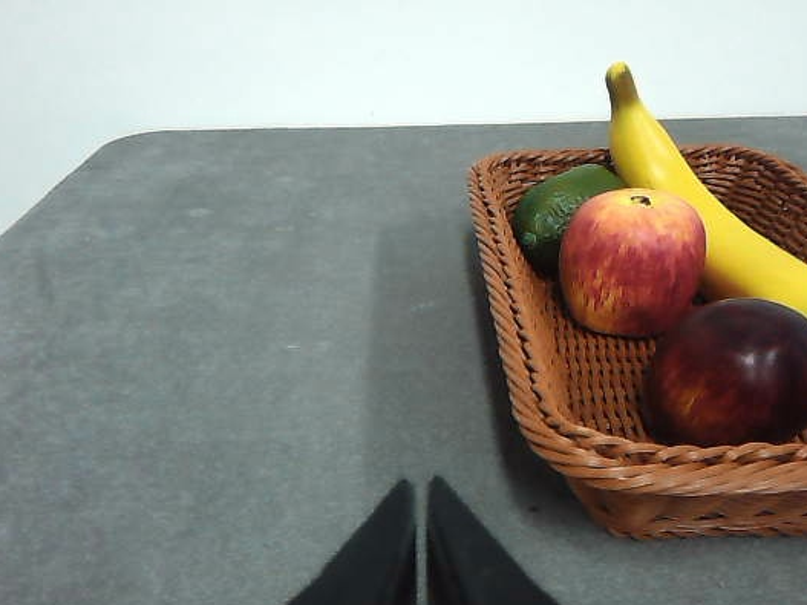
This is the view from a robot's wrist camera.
Which way should I push the green fruit @ <544, 209> to get it closer to the banana: left or right, from the camera's view?
=> right
After exchanging the two side halves of this picture, would the left half contain the red apple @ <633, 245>?
=> yes
